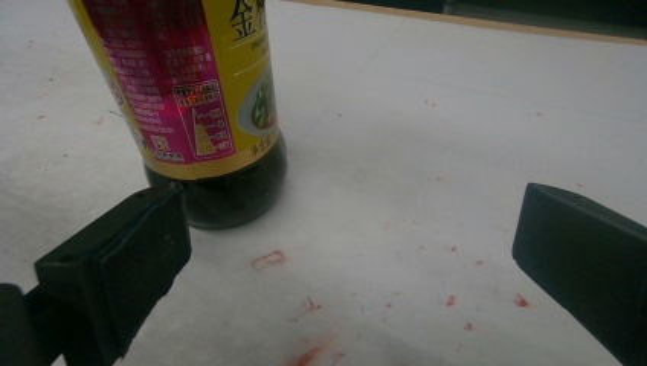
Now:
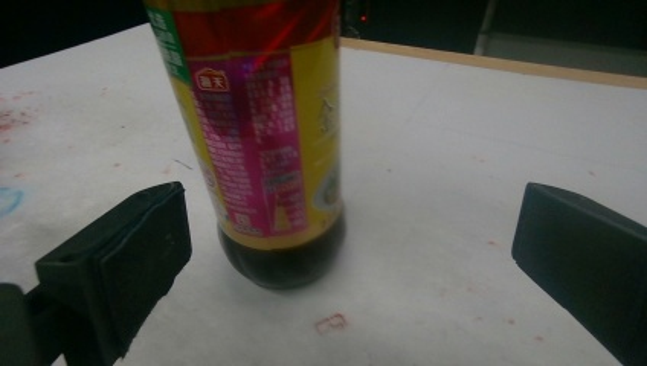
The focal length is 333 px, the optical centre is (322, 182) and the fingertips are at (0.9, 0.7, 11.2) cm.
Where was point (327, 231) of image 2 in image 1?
[260, 160]
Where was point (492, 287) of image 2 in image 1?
[436, 219]
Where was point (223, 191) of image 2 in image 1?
[133, 107]
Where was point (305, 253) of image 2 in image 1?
[240, 187]
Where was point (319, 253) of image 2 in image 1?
[255, 188]
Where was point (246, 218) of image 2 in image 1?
[163, 141]
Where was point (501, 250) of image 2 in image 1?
[448, 186]
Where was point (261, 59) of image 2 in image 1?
out of view
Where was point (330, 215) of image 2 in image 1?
[262, 142]
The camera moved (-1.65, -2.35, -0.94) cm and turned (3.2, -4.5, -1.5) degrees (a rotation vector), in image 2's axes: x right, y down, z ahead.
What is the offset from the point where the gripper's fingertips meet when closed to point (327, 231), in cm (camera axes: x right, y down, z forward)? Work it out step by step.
Same point in image 1: (260, 160)
Lens distortion: small
Corrected for the turn = (260, 160) rotated by (-3.2, 4.5, 1.5) degrees = (287, 178)
Disparity in y = 178 − 231 = -53 px
Pixels from centre = 178 − 182 = -4 px
Depth = (focal length × move down − pixels from centre × move ahead) ÷ disparity = (333 × (-2.35) − (-4) × (-0.94)) ÷ (-53) = (-782.55 − 3.76) ÷ (-53) = -786.31 ÷ (-53) = 14.8 cm
Right of the camera = (x − centre x) × depth ÷ focal length = (327 − 322) × 14.8 ÷ 333 = 0.2 cm
Down from the camera = (y − centre y) × depth ÷ focal length = (231 − 182) × 14.8 ÷ 333 = 2.2 cm
Offset = (right, down, depth) − fingertips = (0.2, 2.2, 14.8) − (0.9, 0.7, 11.2) = (-0.7, 1.5, 3.6) cm
Between the fingers? no
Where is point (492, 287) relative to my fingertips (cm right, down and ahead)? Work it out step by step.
Same point in image 1: (436, 219)
Lens distortion: small
Corrected for the turn = (436, 219) rotated by (-3.2, 4.5, 1.5) degrees = (466, 243)
Disparity in y = 243 − 287 = -44 px
Pixels from centre = 243 − 182 = 61 px
Depth = (focal length × move down − pixels from centre × move ahead) ÷ disparity = (333 × (-2.35) − 61 × (-0.94)) ÷ (-44) = (-782.55 − (-57.34)) ÷ (-44) = -725.21 ÷ (-44) = 16.5 cm
Right of the camera = (x − centre x) × depth ÷ focal length = (492 − 322) × 16.5 ÷ 333 = 8.4 cm
Down from the camera = (y − centre y) × depth ÷ focal length = (287 − 182) × 16.5 ÷ 333 = 5.2 cm
Offset = (right, down, depth) − fingertips = (8.4, 5.2, 16.5) − (0.9, 0.7, 11.2) = (7.5, 4.5, 5.3) cm
Between the fingers? no
